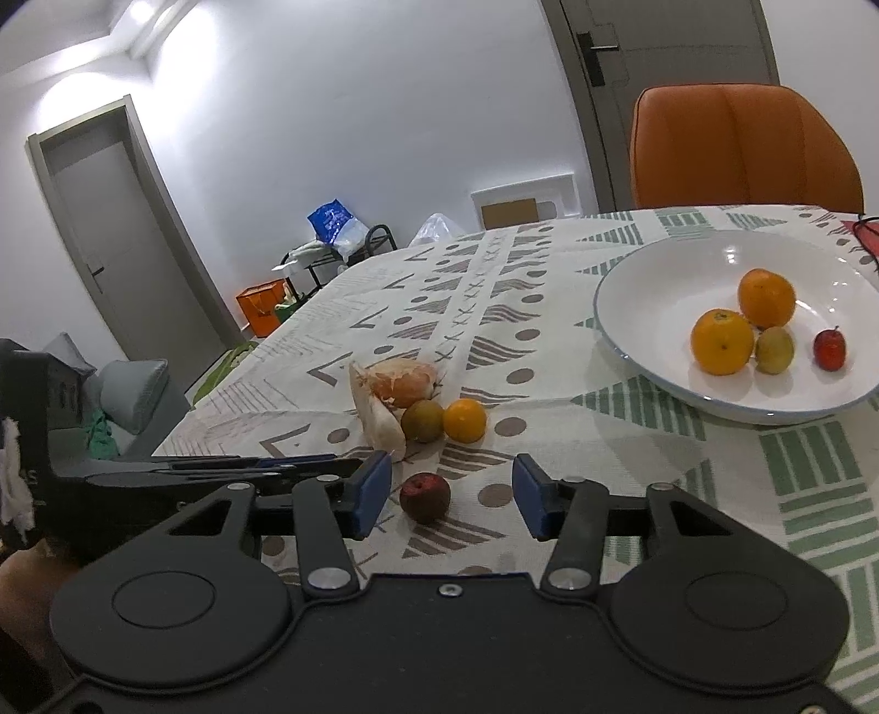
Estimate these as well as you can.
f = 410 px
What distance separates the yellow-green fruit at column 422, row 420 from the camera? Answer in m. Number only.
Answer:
0.238
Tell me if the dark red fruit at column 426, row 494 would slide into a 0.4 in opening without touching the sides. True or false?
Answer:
False.
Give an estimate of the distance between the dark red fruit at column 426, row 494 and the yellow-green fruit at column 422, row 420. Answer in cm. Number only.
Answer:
5.5
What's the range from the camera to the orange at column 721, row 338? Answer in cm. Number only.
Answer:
19.0
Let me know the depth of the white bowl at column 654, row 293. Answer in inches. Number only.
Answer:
10.5
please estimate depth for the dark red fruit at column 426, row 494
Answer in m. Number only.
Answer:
0.192
